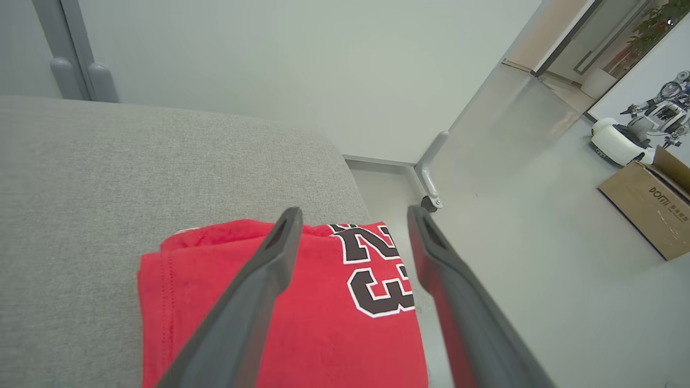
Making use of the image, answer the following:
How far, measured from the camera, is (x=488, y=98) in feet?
7.524

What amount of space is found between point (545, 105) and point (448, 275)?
11.617 feet

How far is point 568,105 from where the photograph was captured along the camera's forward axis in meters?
3.060

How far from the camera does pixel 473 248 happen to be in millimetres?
1037

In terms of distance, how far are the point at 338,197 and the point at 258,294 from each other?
31.0cm

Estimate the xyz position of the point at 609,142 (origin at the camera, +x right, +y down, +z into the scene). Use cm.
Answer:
(229.2, -44.2, 221.1)

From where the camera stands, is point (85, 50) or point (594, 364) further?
point (594, 364)

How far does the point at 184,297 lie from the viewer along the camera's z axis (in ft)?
0.565

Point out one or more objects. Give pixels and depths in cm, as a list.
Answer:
- floor [539,243]: 118.3 cm

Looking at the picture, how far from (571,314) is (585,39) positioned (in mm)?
4439

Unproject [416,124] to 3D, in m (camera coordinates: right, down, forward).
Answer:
(0.243, -0.229, 0.885)

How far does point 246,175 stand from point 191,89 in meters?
0.471

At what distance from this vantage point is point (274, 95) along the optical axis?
0.707m

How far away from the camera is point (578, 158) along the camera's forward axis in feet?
6.756

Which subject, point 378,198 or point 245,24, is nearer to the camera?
point 245,24

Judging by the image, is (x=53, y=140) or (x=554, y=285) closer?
(x=53, y=140)

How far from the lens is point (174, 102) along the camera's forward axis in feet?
2.175

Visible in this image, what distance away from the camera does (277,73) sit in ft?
2.176
